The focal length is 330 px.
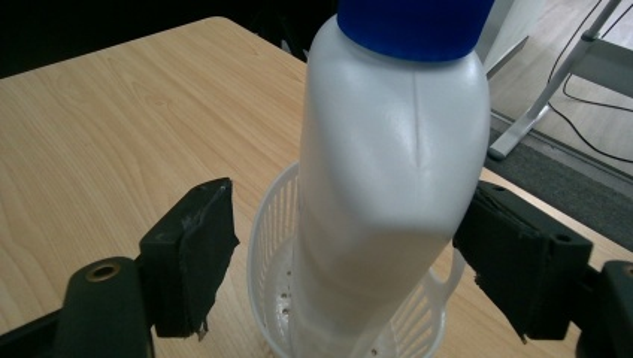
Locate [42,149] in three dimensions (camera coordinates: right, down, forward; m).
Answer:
(-0.279, -0.029, 0.328)

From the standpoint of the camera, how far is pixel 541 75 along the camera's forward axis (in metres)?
1.629

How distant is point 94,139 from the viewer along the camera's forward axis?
1.122ft

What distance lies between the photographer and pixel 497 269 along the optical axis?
0.077 meters

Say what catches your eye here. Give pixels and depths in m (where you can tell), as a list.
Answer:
- blue cap (414, 26): 0.071 m
- white bottle (391, 179): 0.070 m
- small white basket (272, 246)

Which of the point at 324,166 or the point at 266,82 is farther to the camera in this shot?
the point at 266,82

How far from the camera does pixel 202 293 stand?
7.5 centimetres

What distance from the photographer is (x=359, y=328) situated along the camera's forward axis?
0.448 ft

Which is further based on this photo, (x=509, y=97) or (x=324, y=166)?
(x=509, y=97)

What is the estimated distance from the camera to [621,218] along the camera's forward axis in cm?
108.5

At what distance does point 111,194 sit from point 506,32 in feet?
5.450

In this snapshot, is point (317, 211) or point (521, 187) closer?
point (317, 211)

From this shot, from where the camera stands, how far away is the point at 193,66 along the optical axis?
44.6cm

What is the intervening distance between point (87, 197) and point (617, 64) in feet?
4.982

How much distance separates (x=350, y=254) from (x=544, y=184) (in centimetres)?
135.5

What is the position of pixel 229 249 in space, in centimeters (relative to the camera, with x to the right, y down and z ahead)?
(-2.4, 2.0, 9.1)

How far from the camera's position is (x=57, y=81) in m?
0.405

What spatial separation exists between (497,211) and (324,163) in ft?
0.143
